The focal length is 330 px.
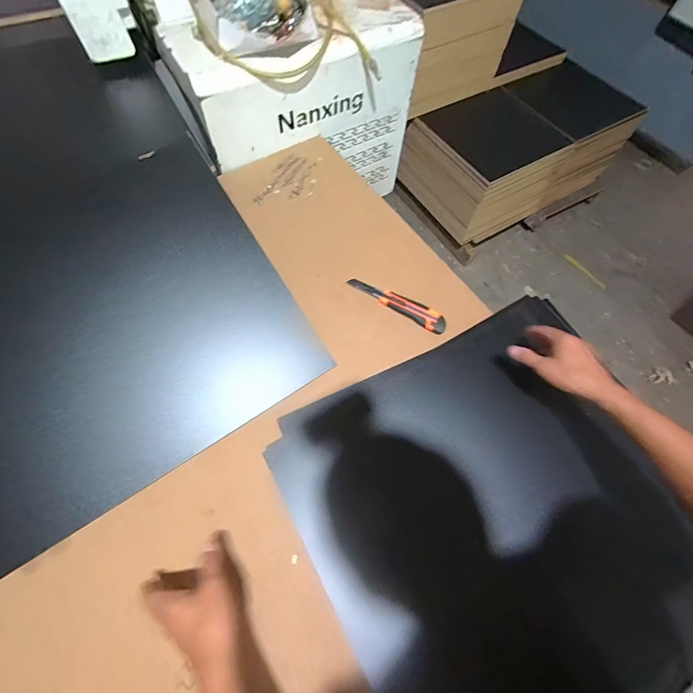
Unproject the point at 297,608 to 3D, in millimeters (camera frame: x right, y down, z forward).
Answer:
(-71, 377, 481)

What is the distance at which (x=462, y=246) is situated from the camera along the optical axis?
68.80 inches

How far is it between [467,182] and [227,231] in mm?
1257

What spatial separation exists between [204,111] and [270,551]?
33.78 inches

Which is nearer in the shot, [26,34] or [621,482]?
[621,482]

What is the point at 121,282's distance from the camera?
601 mm

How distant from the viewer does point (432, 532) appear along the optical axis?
20.23 inches

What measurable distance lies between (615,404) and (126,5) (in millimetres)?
1144

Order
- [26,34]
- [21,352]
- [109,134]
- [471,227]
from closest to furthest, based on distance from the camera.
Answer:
[21,352] → [26,34] → [109,134] → [471,227]

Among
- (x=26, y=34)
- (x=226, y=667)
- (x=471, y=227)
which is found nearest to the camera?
(x=226, y=667)

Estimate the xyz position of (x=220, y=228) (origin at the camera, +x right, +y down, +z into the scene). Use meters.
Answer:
(-0.236, -0.220, 0.624)

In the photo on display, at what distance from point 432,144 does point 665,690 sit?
1.78 m

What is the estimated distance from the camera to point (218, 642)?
0.36 meters

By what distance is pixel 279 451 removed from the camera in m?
0.53

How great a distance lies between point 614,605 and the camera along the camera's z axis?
18.00 inches

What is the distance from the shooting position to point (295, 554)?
1.670ft

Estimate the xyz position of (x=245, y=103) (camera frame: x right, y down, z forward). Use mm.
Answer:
(-226, -542, 745)

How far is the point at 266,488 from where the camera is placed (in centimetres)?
54.5

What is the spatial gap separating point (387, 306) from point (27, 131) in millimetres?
822

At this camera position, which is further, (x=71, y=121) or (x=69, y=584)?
(x=71, y=121)

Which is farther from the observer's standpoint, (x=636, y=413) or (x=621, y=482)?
(x=621, y=482)

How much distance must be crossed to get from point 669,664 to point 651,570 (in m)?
0.10

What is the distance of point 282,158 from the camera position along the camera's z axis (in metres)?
0.87
